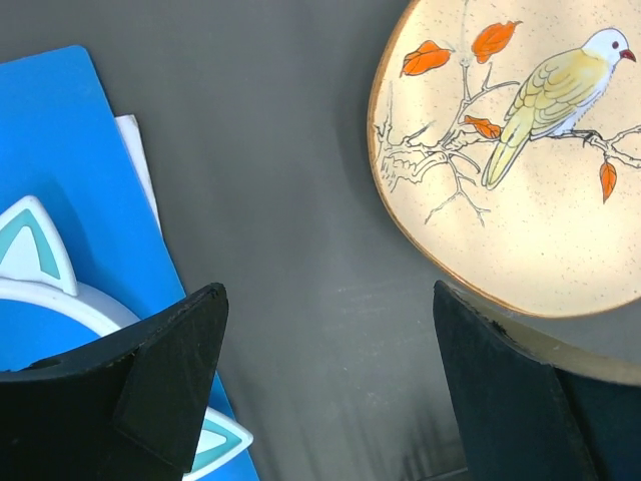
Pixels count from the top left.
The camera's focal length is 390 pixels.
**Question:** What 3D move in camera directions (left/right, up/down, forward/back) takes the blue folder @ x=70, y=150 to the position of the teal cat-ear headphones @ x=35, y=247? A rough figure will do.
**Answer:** Left 0 inches, then down 2 inches, then back 1 inch.

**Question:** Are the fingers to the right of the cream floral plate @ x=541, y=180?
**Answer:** No.

